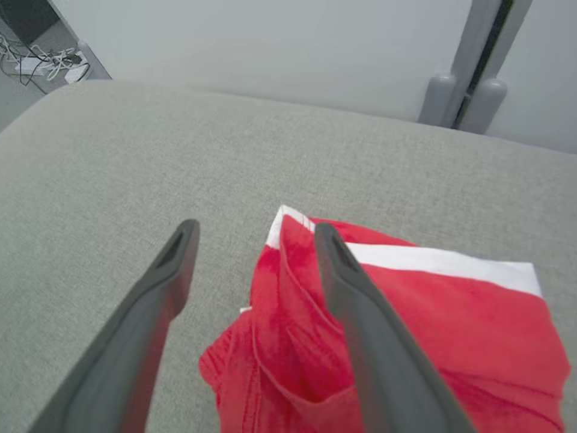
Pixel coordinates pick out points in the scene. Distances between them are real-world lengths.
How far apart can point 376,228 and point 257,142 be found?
0.480ft

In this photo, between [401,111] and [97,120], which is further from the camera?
[401,111]

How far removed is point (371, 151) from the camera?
10.68 inches

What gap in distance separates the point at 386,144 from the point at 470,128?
0.347 m

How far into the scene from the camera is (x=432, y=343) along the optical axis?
0.442 ft

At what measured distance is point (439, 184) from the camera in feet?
0.795

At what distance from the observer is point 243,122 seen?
321 mm

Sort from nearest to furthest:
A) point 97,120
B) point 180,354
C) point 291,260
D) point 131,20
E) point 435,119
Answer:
point 291,260
point 180,354
point 97,120
point 435,119
point 131,20

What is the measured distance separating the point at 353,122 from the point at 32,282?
0.337m

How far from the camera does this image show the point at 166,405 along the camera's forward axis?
0.579ft

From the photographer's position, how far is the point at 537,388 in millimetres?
132

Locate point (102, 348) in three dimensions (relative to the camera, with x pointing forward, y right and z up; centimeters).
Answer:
(5.7, -3.9, -2.7)

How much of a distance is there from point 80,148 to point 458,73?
21.67 inches

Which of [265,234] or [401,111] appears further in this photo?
[401,111]

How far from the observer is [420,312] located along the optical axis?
14.4 centimetres

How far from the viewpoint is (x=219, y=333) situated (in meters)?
0.194

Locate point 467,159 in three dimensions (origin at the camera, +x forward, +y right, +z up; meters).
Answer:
(0.257, 0.149, 0.048)

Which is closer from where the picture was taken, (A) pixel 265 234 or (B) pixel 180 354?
(B) pixel 180 354

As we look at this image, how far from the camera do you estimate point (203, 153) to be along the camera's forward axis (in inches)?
11.56

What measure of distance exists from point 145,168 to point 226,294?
0.561ft

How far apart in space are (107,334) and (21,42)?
2.138 metres

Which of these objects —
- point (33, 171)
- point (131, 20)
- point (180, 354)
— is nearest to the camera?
point (180, 354)

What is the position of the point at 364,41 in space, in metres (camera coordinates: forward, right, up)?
(0.486, 0.123, 0.285)
